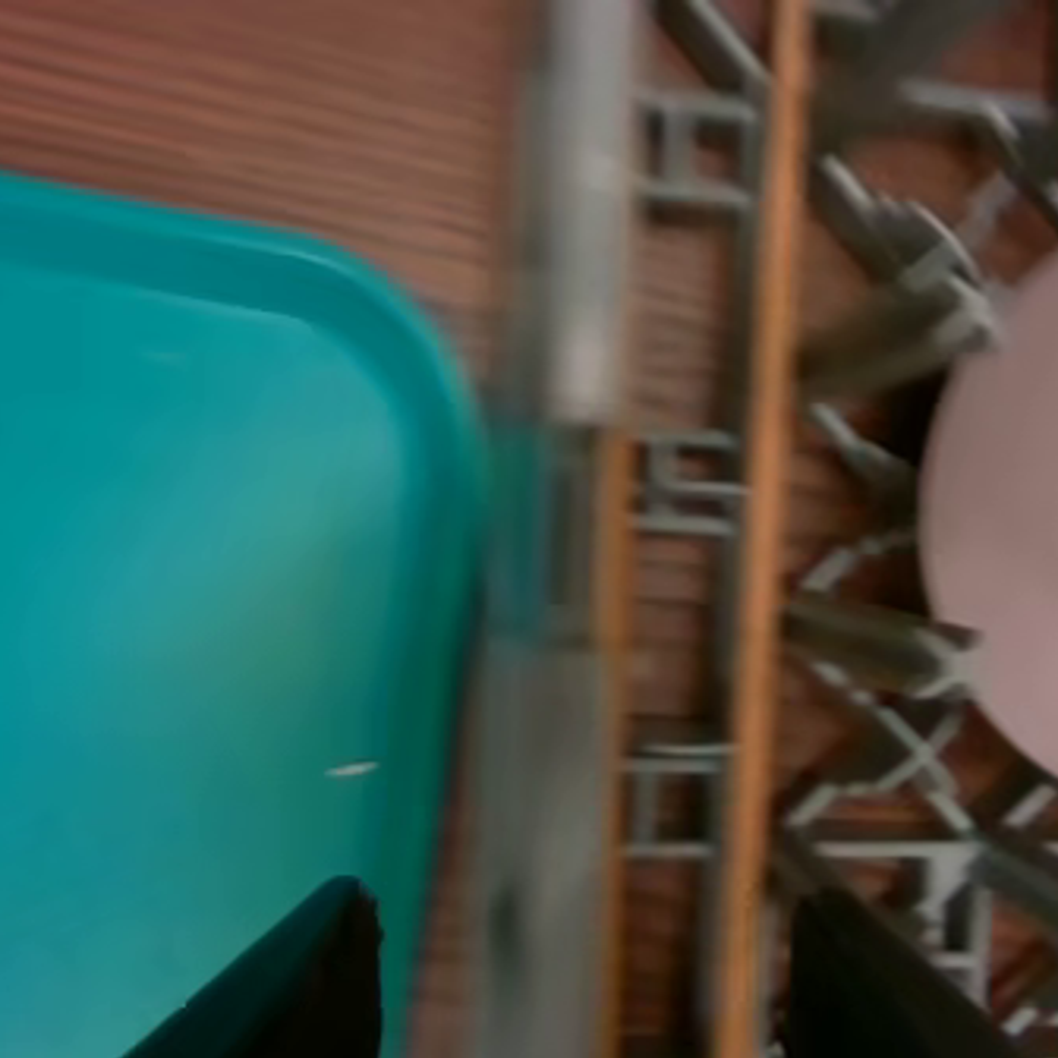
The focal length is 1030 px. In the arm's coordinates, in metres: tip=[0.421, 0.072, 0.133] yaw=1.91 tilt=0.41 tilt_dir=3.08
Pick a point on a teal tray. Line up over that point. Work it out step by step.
Teal tray: pixel (33, 489)
Going straight down, the gripper lands at: (535, 827)
Gap right in the image: about -0.094 m
Gap up in the image: about 0.044 m
Image right, in the arm's axes = (cos(yaw), sin(yaw)) = (cos(1.91), sin(1.91)) = (-0.333, 0.943)
Image up, in the arm's axes = (-sin(yaw), cos(yaw)) = (-0.943, -0.333)
Move = gap right * image right + gap up * image up = -0.094 * (-0.333, 0.943) + 0.044 * (-0.943, -0.333) = (-0.010, -0.103) m
Goal = tip + move = (0.421, 0.072) + (-0.010, -0.103) = (0.411, -0.031) m
Distance to move = sqrt((-0.010)^2 + (-0.103)^2) = 0.103 m
Lined up already (within 0.02 m)? 0.103 >= 0.02, so no
